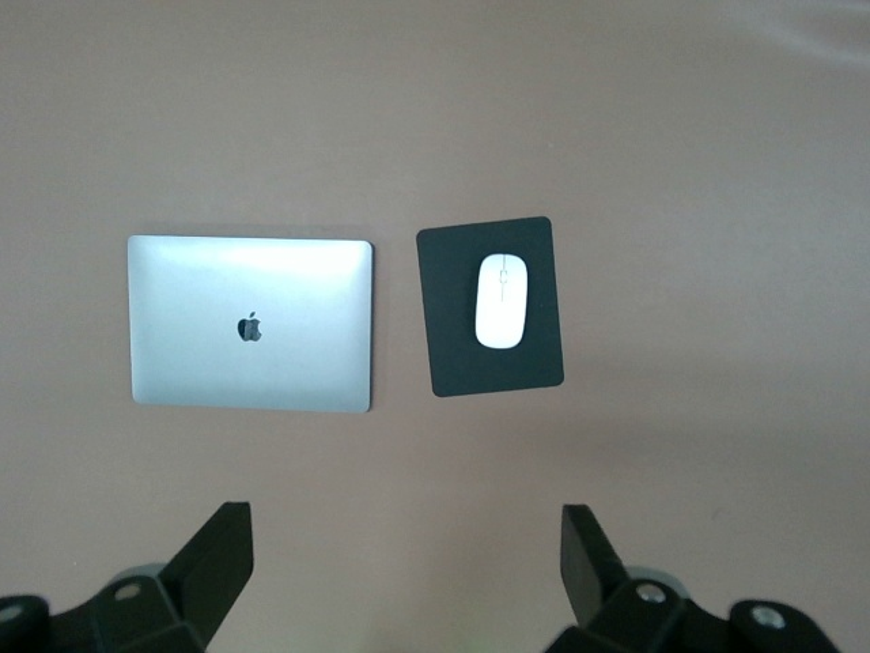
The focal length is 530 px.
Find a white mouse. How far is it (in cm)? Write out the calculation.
Location: (503, 282)
Opposite edges: (498, 349), (504, 254)
Apparent size = √((504 − 498)² + (349 − 254)²) = 95 px
Physical size ≈ 11.3 cm
Depth = focal length × physical size ÷ apparent size = 530 × 11.3 ÷ 95 = 63.0 cm
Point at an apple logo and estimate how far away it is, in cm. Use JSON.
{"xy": [249, 327], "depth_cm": 65.0}
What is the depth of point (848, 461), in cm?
65.8
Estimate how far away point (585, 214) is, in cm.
63.7
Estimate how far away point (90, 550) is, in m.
0.691
